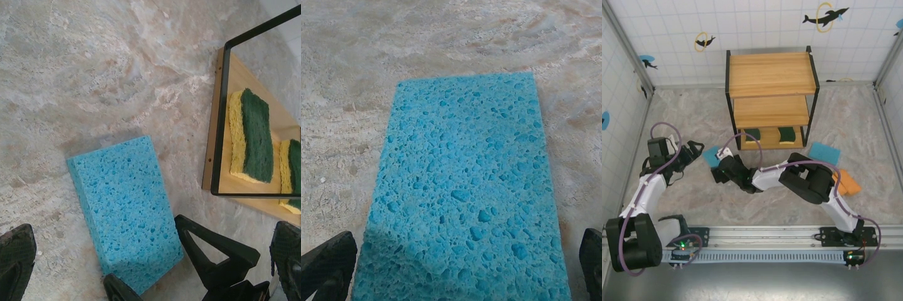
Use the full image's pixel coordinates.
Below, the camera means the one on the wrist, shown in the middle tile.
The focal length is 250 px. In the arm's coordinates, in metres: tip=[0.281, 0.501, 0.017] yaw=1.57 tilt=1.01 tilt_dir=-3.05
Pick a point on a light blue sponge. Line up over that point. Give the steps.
Light blue sponge: pixel (464, 190)
Going straight down, the gripper lands at: (468, 244)
Error right in the image ≈ -0.001 m
Error up in the image ≈ 0.020 m
Image right, in the arm's axes = (cos(yaw), sin(yaw)) = (cos(1.57), sin(1.57)) = (0.001, 1.000)
Image up, in the arm's axes = (-sin(yaw), cos(yaw)) = (-1.000, 0.001)
Move = error right × image right + error up × image up = -0.001 × (0.001, 1.000) + 0.020 × (-1.000, 0.001) = (-0.020, -0.001) m
New position = tip + move = (0.281, 0.501) + (-0.020, -0.001) = (0.261, 0.500) m
Distance to move = √((-0.020)² + (-0.001)²) = 0.02002 m
Lined up already (within 0.02 m)? 0.02002 ≥ 0.02, so no
